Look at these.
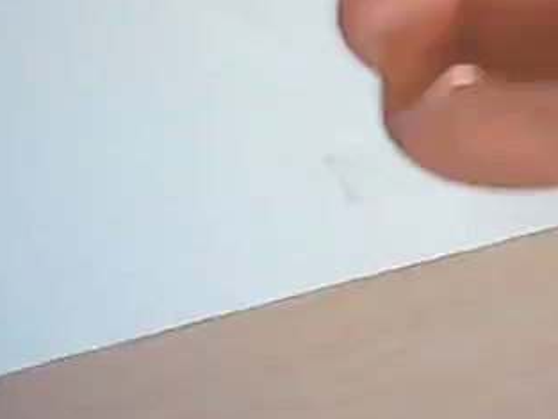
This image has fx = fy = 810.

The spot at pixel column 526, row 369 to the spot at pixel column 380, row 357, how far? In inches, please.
Approximately 1.7 in
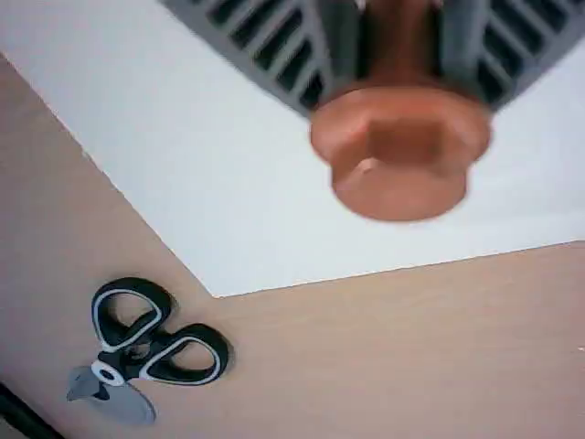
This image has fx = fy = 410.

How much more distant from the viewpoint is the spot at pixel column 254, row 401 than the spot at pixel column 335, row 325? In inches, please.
Approximately 2.1 in
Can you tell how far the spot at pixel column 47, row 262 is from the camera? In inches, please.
Approximately 10.1 in
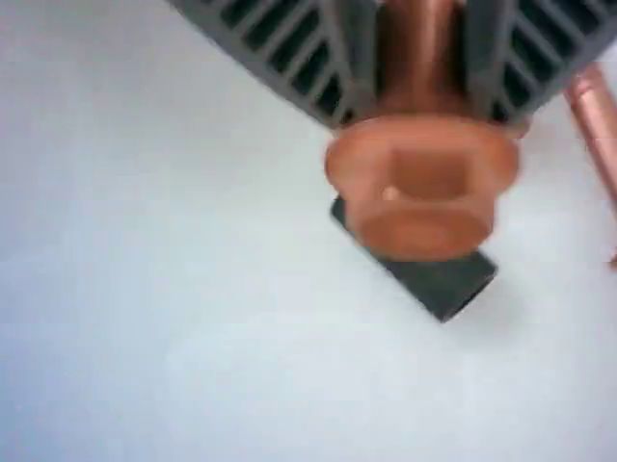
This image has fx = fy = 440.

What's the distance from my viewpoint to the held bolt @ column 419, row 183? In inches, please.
Approximately 2.8 in
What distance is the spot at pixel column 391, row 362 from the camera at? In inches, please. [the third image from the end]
Approximately 9.7 in
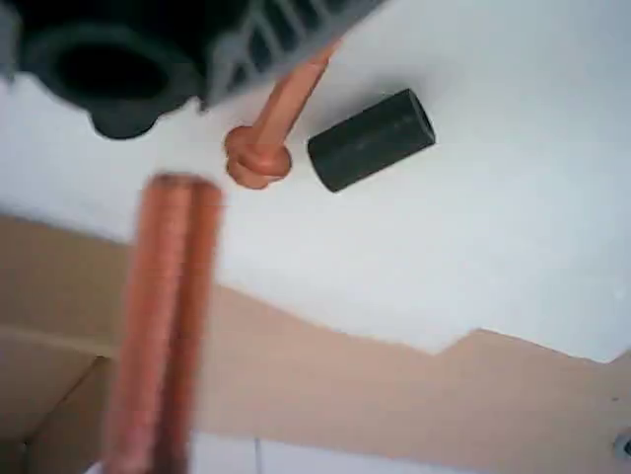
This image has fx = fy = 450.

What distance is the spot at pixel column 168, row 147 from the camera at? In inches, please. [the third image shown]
Approximately 7.5 in
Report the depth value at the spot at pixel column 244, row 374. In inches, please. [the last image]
Approximately 9.4 in
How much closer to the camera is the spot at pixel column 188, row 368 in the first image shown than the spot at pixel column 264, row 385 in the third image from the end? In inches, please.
1.6 in
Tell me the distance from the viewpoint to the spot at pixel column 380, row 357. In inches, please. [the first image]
Approximately 9.6 in
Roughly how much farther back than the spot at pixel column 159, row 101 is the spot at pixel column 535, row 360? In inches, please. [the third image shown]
Approximately 1.5 in
